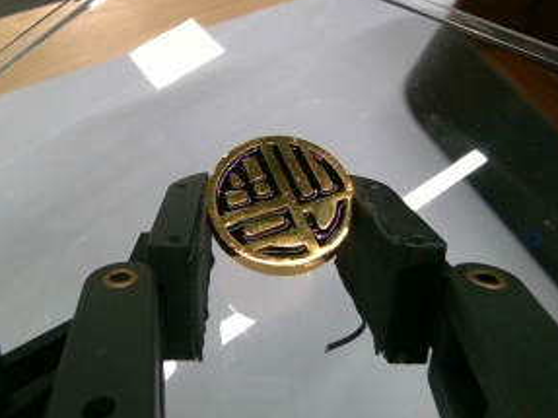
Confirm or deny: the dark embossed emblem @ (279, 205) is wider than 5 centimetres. No
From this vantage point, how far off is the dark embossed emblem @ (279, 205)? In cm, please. 9.2
